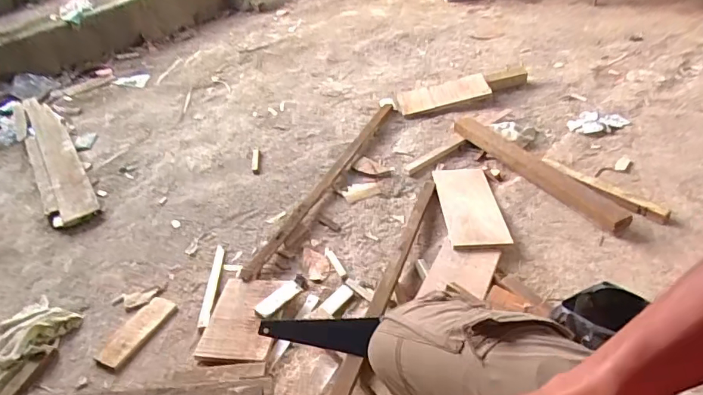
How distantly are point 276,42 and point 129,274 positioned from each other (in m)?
1.602

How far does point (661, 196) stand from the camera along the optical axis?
3.488 feet

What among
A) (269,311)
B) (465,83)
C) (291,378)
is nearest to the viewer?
(291,378)

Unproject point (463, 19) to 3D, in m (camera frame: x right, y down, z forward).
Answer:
(0.526, -0.832, 2.179)

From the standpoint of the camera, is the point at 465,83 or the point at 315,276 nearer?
the point at 315,276

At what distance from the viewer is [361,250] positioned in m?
1.097

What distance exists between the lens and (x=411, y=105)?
5.131ft

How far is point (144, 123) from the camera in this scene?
181.6 centimetres

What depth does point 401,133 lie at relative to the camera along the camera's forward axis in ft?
4.829

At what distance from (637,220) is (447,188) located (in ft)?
1.423

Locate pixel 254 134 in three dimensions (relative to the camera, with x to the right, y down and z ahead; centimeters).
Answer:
(-33.0, -21.4, 161.4)

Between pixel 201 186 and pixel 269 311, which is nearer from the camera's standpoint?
pixel 269 311

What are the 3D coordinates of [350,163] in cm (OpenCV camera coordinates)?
(0.0, -9.7, 135.2)

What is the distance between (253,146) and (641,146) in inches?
44.86

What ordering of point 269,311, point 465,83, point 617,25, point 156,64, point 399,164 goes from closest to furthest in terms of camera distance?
1. point 269,311
2. point 399,164
3. point 465,83
4. point 617,25
5. point 156,64

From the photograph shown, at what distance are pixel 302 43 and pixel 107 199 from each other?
4.109 ft

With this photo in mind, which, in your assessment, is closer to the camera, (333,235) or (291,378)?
(291,378)

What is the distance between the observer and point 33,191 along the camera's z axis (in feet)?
4.861

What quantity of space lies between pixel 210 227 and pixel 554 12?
177.3 centimetres

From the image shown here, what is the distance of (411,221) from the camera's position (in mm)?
1080

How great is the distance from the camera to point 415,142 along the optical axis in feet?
4.627

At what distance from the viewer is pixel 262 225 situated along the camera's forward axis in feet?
4.038

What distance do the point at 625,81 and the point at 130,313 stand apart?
1620 mm
